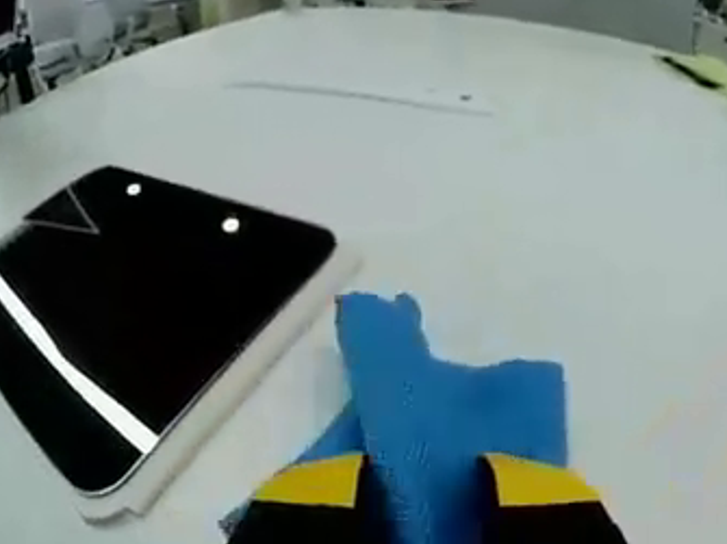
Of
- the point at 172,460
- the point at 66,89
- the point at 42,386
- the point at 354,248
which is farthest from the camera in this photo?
the point at 66,89

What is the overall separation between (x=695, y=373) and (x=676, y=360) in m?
0.01

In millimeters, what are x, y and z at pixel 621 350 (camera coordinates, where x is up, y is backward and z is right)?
(-41, -200, 129)

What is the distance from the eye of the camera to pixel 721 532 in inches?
4.68

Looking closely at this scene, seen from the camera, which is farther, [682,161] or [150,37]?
[150,37]

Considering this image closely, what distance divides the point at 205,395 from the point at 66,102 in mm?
740

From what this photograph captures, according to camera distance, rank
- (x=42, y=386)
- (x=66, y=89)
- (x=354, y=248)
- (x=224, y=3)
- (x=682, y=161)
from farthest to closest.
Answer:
(x=224, y=3) → (x=66, y=89) → (x=682, y=161) → (x=354, y=248) → (x=42, y=386)

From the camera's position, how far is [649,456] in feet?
0.51

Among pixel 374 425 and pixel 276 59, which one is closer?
pixel 374 425

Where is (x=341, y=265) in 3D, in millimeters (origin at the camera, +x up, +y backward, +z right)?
(4, -259, -12)

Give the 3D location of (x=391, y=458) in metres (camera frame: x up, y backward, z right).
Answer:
(-0.043, -0.099, 0.006)

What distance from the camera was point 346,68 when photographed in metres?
0.60

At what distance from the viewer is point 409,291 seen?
24.4 centimetres

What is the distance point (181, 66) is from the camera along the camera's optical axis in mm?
719

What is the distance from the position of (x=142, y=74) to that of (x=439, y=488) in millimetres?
865

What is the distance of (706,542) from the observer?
0.386ft

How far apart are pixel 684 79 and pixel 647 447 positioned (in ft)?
2.49

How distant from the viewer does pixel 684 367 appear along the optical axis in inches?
7.31

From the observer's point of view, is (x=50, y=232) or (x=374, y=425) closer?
(x=374, y=425)

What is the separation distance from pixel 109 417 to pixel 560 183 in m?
0.34

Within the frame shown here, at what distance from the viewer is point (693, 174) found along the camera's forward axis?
33.6cm

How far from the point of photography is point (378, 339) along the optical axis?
128 millimetres

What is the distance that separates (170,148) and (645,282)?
1.413ft
